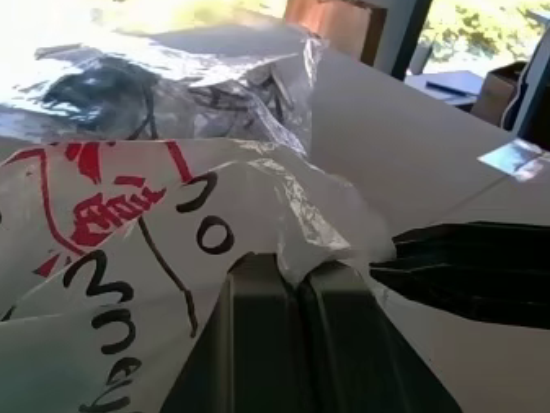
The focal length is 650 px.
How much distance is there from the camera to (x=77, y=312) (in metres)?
0.108

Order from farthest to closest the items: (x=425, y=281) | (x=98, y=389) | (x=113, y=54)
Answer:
(x=113, y=54), (x=425, y=281), (x=98, y=389)

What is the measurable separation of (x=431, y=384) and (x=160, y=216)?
62 mm

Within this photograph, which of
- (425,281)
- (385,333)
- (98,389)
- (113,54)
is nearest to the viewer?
(385,333)

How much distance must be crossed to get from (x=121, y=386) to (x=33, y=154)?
0.200 feet

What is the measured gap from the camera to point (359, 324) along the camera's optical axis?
75mm

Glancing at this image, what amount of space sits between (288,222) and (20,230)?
6.0cm

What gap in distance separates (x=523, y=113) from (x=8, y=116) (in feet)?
3.623

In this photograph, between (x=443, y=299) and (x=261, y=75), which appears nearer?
(x=443, y=299)

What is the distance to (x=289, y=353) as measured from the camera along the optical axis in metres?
0.070

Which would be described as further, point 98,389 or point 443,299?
point 443,299

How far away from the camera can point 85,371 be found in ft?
0.335

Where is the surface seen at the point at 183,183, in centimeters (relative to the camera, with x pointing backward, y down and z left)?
(-11.9, -0.4, 1.7)

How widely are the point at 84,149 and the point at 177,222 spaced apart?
1.39 inches

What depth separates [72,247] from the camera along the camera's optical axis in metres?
0.123

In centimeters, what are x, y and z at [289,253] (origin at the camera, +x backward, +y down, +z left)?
(-9.2, 0.7, -0.2)

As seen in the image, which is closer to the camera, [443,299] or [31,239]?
[31,239]

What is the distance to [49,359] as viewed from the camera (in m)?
0.102

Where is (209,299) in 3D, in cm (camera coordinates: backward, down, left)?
(-10.7, 1.6, 1.1)

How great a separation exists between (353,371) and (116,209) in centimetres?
7.3

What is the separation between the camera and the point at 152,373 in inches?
4.01

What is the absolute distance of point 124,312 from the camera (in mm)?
108

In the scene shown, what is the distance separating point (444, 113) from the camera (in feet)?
2.385
